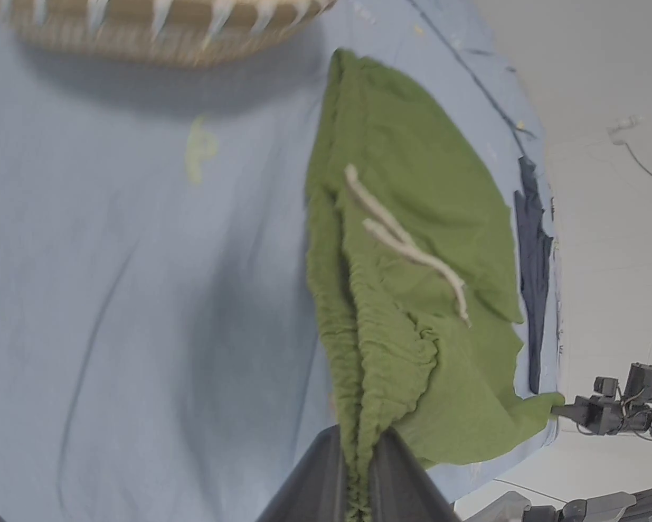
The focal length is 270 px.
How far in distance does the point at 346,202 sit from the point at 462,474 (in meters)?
0.39

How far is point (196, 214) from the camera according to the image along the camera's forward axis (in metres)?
0.16

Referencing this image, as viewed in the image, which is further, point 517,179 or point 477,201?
point 517,179

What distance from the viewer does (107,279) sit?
12.7 cm

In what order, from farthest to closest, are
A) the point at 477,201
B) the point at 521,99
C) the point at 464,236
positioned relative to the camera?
the point at 521,99, the point at 477,201, the point at 464,236

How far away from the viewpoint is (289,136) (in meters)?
0.21

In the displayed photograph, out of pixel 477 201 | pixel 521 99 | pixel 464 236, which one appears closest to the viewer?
pixel 464 236

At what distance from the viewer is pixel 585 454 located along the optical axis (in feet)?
1.72

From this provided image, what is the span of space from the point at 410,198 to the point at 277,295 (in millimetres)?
149

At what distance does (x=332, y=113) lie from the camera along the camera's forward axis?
0.765 feet

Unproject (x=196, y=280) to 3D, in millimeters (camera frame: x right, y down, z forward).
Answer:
(-78, 11, 156)

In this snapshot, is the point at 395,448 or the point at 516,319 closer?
the point at 395,448

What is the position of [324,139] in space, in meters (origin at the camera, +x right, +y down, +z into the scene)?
(-0.002, -0.104, 0.225)

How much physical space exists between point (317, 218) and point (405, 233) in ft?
0.28

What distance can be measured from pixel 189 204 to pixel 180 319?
0.07 metres

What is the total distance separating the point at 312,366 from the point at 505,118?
3.027 feet

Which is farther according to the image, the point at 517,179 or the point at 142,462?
the point at 517,179

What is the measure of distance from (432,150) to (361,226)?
0.17 m

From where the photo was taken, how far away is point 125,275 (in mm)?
133

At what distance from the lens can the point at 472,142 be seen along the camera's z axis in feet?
1.54

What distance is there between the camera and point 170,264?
149mm

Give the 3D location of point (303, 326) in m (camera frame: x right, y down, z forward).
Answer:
(-0.016, 0.047, 0.193)

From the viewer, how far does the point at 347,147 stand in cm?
22.2
